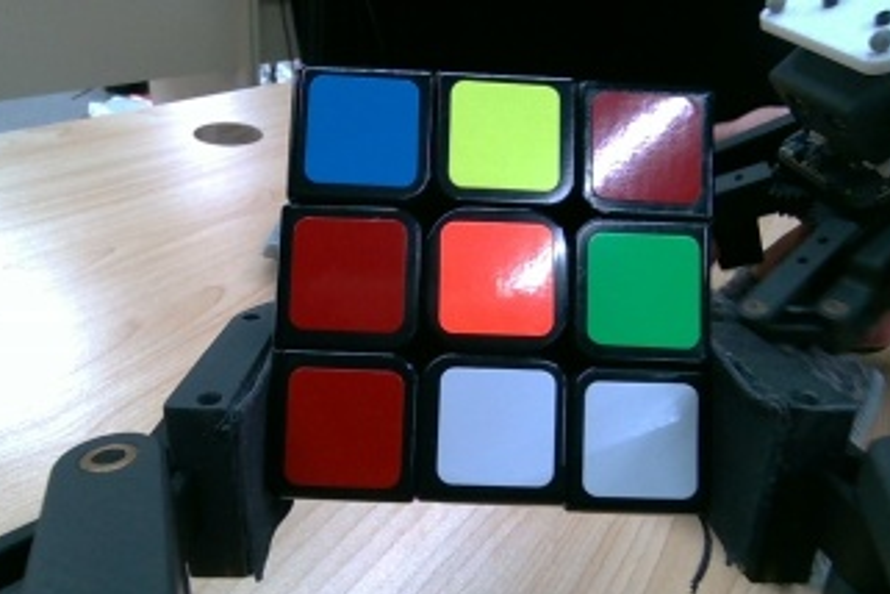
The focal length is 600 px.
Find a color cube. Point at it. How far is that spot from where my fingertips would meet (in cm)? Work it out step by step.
Where the fingertips would meet: pixel (466, 343), depth ≈ 11.2 cm
Color cube: pixel (489, 378), depth ≈ 8.4 cm
Forward = object depth - fingertip depth = 8.4 - 11.2 = -2.8 cm
Right of the fingertips ≈ 0.1 cm
Down from the fingertips ≈ 0.4 cm
Straight-line distance = sqrt(forward^2 + right^2 + down^2) = sqrt((-2.8)^2 + 0.1^2 + 0.4^2) = 2.8 cm
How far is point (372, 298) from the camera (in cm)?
8.5
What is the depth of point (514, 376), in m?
0.08
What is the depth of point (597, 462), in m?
0.08
